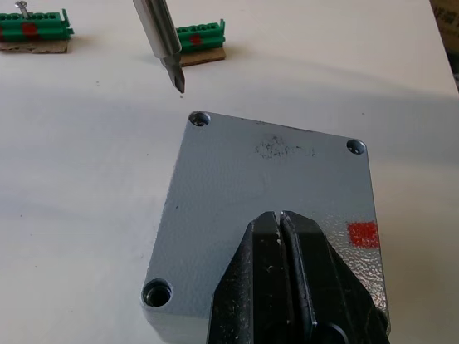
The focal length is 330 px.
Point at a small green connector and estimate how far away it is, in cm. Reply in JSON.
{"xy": [197, 37], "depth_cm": 21.2}
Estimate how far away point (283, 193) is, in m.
0.111
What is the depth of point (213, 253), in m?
0.097
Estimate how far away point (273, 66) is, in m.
0.229
